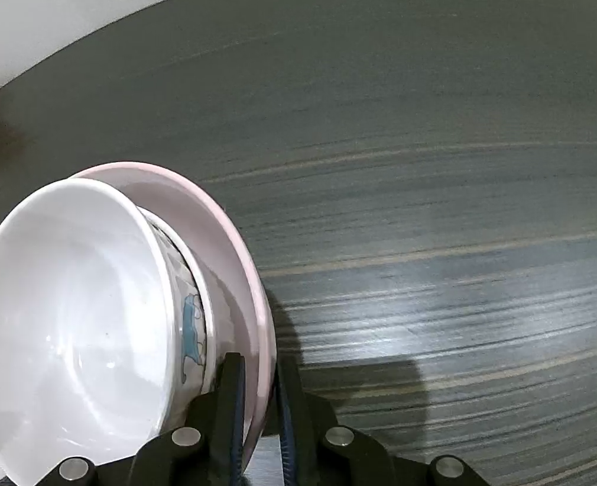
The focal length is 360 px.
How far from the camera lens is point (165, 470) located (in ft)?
0.19

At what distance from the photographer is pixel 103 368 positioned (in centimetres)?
13.5

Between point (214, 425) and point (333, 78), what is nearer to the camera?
point (214, 425)

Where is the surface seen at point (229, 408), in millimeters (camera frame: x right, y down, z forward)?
(-17, 42, 84)

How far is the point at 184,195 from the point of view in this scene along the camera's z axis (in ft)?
0.40

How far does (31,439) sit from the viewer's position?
0.10 m

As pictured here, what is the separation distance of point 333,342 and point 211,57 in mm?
265

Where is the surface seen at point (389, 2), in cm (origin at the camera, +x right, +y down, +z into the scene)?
(9.4, -22.9, 28.6)

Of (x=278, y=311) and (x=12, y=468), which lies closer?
(x=12, y=468)

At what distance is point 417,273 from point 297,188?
9.2 cm

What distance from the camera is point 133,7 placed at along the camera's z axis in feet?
1.20

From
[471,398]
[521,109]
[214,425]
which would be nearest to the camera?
[214,425]

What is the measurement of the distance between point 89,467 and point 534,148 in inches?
11.41

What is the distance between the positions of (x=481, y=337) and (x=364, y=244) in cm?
8.8

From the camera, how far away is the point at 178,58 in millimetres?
308

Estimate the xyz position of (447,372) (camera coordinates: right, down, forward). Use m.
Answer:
(0.084, 0.068, 0.179)

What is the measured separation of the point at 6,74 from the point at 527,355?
0.71m

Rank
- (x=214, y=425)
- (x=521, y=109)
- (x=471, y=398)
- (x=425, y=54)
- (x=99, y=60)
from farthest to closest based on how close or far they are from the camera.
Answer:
(x=99, y=60), (x=425, y=54), (x=521, y=109), (x=471, y=398), (x=214, y=425)

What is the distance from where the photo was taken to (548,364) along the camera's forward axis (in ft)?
0.56

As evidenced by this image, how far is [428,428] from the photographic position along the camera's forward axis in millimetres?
171

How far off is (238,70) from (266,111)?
6.0cm

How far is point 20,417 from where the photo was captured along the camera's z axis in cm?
10.5

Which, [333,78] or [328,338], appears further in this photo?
[333,78]
